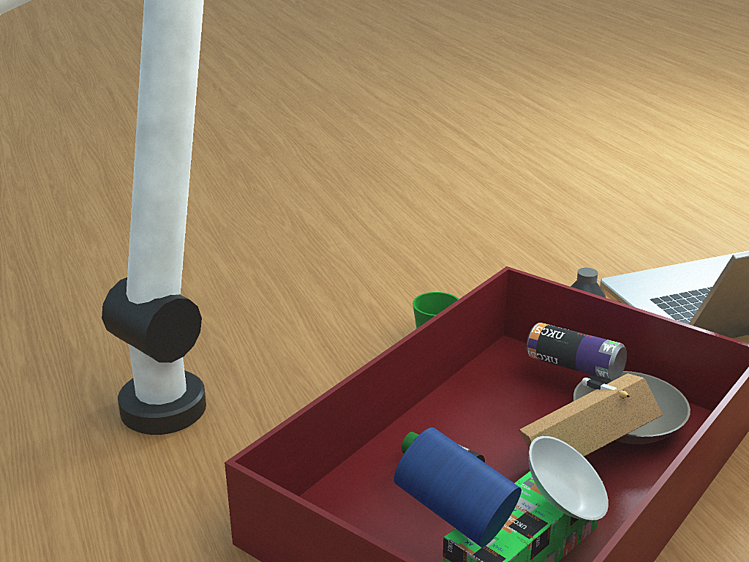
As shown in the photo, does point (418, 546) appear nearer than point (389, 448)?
Yes

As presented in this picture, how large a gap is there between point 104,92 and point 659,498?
6.927ft

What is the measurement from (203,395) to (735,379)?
727 millimetres

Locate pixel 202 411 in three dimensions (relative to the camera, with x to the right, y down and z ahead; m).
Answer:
(-0.239, 0.181, 1.355)

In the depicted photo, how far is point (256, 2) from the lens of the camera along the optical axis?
372.2cm

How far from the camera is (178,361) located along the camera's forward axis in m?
1.32

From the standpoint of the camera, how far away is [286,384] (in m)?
1.43

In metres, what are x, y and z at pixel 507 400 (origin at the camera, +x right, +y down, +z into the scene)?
(0.188, 0.170, 1.385)

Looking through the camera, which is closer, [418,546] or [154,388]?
[418,546]

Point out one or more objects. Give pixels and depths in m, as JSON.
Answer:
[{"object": "can", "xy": [576, 351], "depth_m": 1.352}, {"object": "box", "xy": [598, 416], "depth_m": 1.194}]

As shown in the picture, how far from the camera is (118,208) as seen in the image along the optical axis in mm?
1999

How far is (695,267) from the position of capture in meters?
1.73

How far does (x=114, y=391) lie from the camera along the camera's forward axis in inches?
55.72

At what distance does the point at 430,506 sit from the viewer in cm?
99.5

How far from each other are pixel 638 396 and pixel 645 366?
0.21 meters

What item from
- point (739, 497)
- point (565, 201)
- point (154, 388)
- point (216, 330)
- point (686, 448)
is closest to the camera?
point (686, 448)

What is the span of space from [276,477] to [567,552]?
0.35 m

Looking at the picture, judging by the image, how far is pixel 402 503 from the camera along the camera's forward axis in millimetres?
1194
